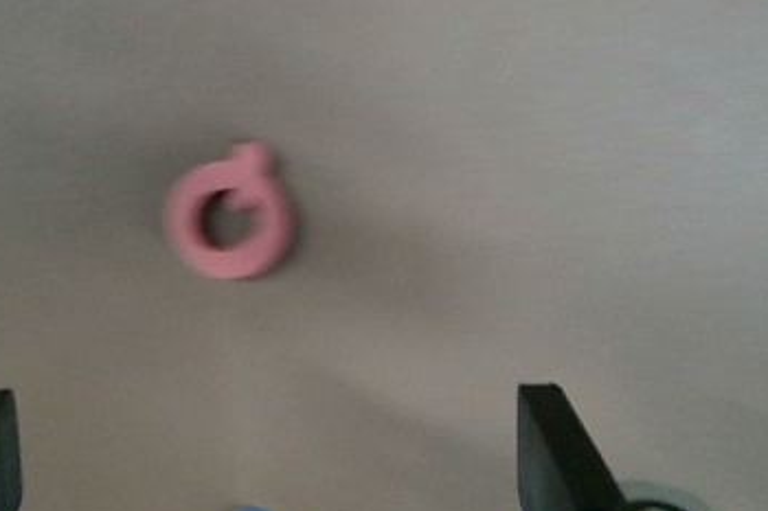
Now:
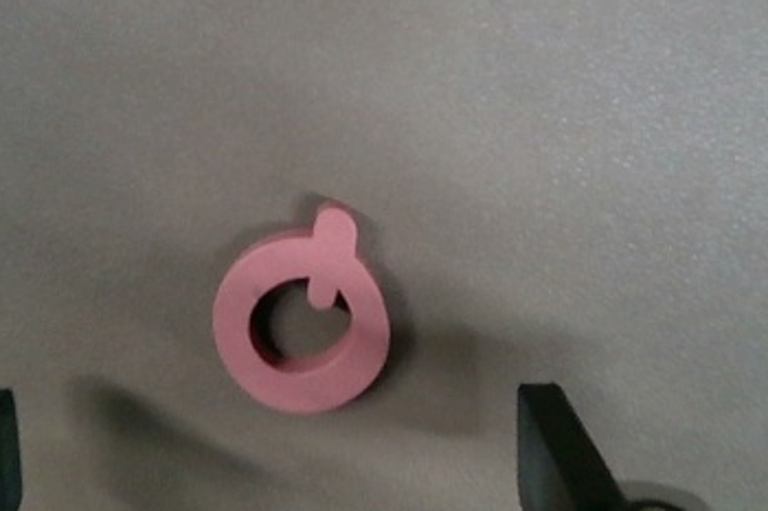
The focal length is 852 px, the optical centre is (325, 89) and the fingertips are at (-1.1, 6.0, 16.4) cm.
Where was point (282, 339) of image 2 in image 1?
[214, 228]
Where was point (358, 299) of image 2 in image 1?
[270, 204]
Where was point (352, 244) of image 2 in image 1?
[269, 169]
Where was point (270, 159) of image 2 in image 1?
[237, 98]
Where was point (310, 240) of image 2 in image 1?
[237, 163]
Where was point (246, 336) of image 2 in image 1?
[184, 225]
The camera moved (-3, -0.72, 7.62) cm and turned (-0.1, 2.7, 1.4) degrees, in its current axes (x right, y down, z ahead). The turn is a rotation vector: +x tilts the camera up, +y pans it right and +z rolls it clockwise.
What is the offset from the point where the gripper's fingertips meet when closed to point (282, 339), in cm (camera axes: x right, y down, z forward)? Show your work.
Match in image 1: (214, 228)
Lens distortion: small
With the camera's turn undone = (214, 228) rotated by (0.1, -2.7, -1.4) degrees = (176, 231)
Parallax in y = 231 - 339 = -108 px
Pixels from centre = 231 - 89 = 142 px
Depth = (focal length · move down - pixels from centre · move ahead) / parallax = (852 · (-0.72) - 142 · 7.62) / (-108) = (-613.44 - 1082.04) / (-108) = -1695.48 / (-108) = 15.7 cm
Right of the camera = (x - centre x) · depth / focal length = (282 - 325) · 15.7 / 852 = -0.8 cm
Down from the camera = (y - centre y) · depth / focal length = (339 - 89) · 15.7 / 852 = 4.6 cm
From the fingertips = (right, down, depth) - fingertips = (-0.8, 4.6, 15.7) - (-1.1, 6.0, 16.4) = (0.3, -1.4, -0.7) cm
Would closing now pinch that exact spot? maybe
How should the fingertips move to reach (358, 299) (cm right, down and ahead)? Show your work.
Match in image 1: (270, 204)
Lens distortion: small
With the camera's turn undone = (270, 204) rotated by (0.1, -2.7, -1.4) degrees = (232, 205)
Parallax in x = 232 - 358 = -126 px
Pixels from centre = 232 - 325 = -93 px
Depth = (focal length · move right - pixels from centre · move ahead) / parallax = (852 · (-3) - (-93) · 7.62) / (-126) = (-2556 - (-708.66)) / (-126) = -1847.34 / (-126) = 14.7 cm
Right of the camera = (x - centre x) · depth / focal length = (358 - 325) · 14.7 / 852 = 0.6 cm
Down from the camera = (y - centre y) · depth / focal length = (299 - 89) · 14.7 / 852 = 3.6 cm
From the fingertips = (right, down, depth) - fingertips = (0.6, 3.6, 14.7) - (-1.1, 6.0, 16.4) = (1.7, -2.4, -1.7) cm
Would closing now pinch that exact spot? no
